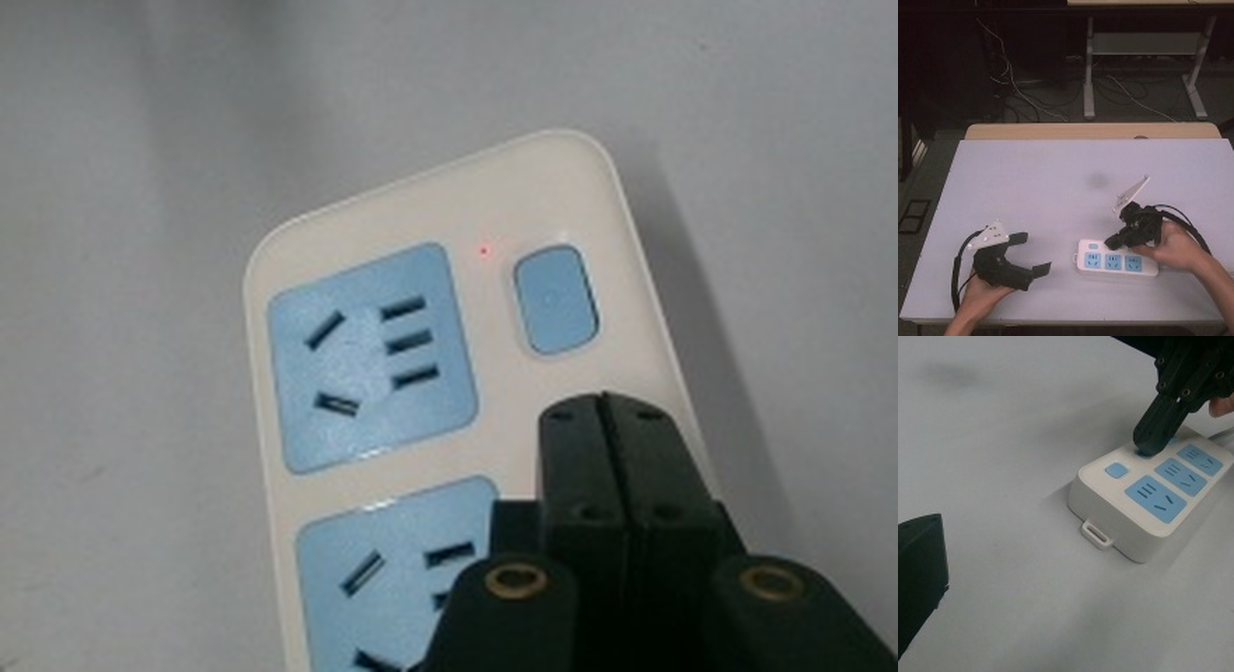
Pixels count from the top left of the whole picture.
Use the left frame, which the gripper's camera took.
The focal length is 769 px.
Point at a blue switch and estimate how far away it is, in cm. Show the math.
Pixel: (554, 297)
Edge pixels: (518, 310), (590, 290)
Size in pixels = sqrt((590 - 518)^2 + (310 - 290)^2) = 75 px
Real size ≈ 1.2 cm
Distance = focal length * real size / size in pixels = 769 * 1.2 / 75 = 12.3 cm
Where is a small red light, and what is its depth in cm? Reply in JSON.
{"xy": [483, 252], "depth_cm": 12.9}
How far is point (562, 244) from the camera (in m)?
0.126
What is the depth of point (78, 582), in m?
0.165
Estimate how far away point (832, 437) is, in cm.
13.5
